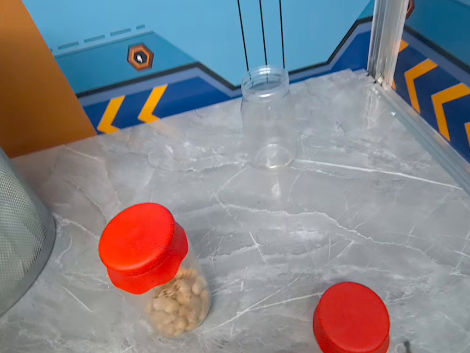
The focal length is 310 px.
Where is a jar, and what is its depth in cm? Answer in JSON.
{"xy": [145, 253], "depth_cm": 24.5}
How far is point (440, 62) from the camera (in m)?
0.50
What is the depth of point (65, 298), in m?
0.39
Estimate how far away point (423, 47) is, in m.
0.53
